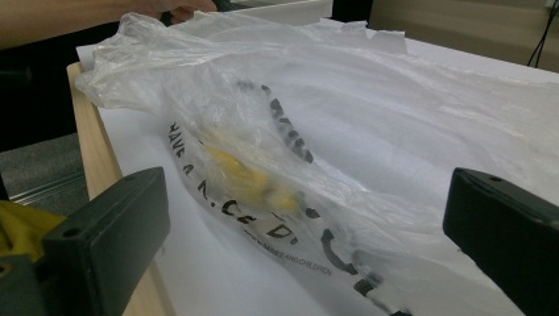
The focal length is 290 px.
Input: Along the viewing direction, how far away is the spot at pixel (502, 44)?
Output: 123.6 centimetres
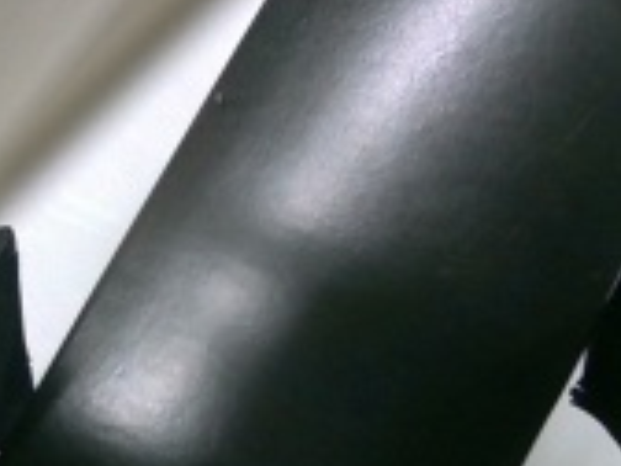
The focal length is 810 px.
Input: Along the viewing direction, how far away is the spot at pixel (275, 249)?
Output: 8.2 centimetres
